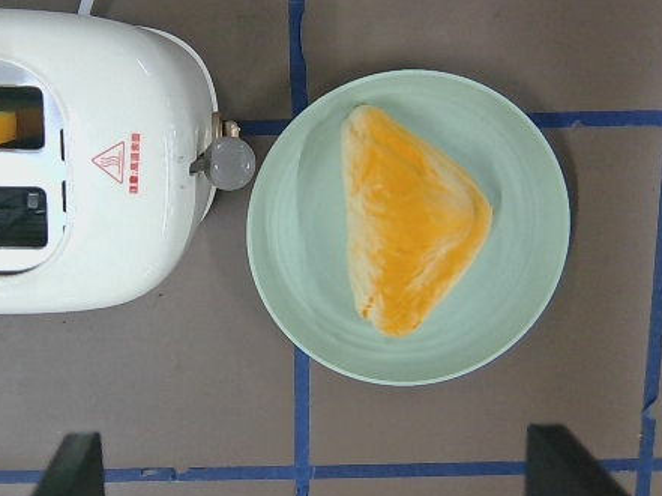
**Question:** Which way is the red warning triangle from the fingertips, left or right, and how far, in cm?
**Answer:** 7.4 cm to the left.

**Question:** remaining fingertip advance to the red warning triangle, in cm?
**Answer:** 13.4 cm.

